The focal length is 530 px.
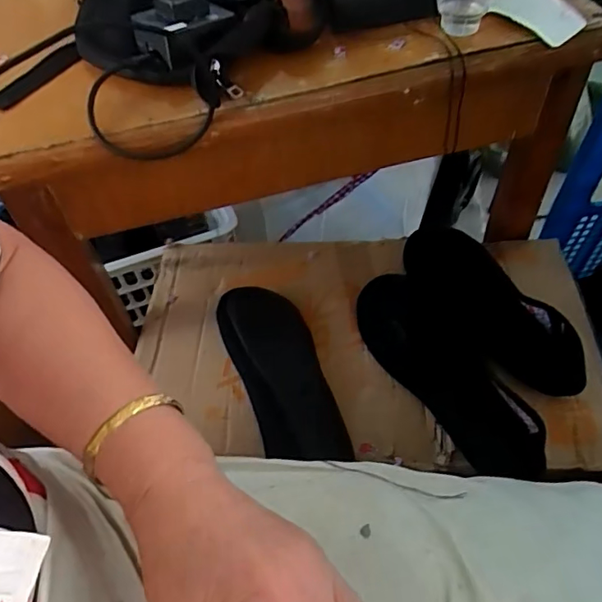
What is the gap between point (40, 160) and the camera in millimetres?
430

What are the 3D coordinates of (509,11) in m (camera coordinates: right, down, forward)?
(0.200, -0.278, 0.502)

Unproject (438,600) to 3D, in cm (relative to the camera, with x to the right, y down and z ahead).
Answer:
(8.9, 19.2, 34.9)

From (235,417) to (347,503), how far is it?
0.24 metres

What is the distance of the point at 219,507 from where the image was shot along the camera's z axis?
25.4 centimetres

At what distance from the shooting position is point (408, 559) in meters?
0.35

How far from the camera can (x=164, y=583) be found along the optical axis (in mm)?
240

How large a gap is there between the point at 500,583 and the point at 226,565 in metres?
0.21

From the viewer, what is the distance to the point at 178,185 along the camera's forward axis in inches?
19.18

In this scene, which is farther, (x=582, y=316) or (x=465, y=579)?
(x=582, y=316)

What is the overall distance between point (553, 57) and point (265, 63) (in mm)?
274

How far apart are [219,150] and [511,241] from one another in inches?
17.66

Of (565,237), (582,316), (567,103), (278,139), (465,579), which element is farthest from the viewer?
(565,237)

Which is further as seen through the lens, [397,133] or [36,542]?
[397,133]

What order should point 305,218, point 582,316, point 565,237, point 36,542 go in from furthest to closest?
point 305,218 → point 565,237 → point 582,316 → point 36,542

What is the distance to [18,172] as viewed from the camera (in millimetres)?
427

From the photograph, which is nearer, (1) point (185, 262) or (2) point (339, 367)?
(2) point (339, 367)

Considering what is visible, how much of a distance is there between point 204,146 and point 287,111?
3.13 inches

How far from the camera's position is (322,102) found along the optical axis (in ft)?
1.52

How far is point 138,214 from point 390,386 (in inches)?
12.84

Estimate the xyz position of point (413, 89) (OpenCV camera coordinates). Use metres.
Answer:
(0.102, -0.192, 0.474)

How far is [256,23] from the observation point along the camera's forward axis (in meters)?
0.47

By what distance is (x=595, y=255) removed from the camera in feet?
2.98
